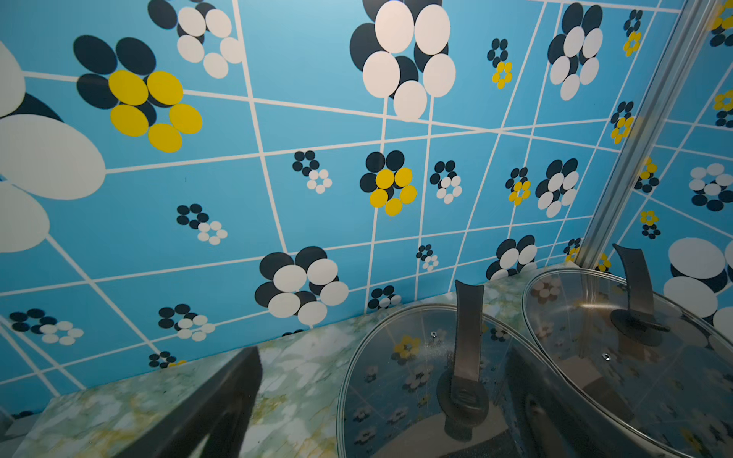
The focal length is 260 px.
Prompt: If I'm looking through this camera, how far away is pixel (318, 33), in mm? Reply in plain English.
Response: The range from the camera to pixel (318, 33) is 325 mm.

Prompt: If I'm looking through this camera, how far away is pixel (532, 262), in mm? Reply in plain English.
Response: The range from the camera to pixel (532, 262) is 678 mm.

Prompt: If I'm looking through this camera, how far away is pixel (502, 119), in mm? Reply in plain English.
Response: The range from the camera to pixel (502, 119) is 462 mm.

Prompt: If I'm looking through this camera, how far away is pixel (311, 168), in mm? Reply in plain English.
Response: The range from the camera to pixel (311, 168) is 392 mm.

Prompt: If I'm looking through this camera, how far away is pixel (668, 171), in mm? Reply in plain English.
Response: The range from the camera to pixel (668, 171) is 541 mm.

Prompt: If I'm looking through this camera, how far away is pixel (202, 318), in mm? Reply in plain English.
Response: The range from the camera to pixel (202, 318) is 438 mm.

